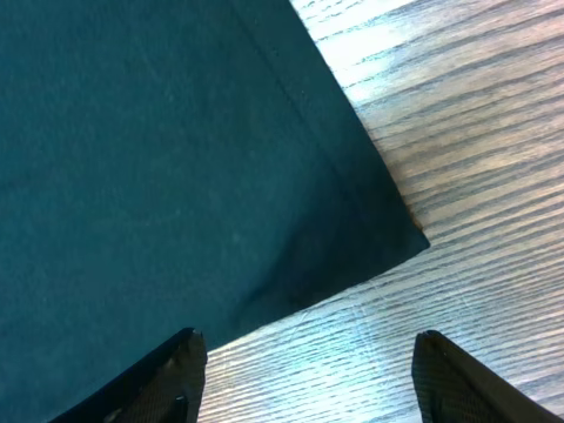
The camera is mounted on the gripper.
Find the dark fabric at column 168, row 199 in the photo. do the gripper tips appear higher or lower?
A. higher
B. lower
B. lower
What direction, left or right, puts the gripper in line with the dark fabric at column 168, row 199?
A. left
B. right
A. left
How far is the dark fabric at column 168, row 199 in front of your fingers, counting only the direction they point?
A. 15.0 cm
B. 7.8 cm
B. 7.8 cm
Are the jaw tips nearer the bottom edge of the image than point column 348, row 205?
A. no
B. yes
B. yes
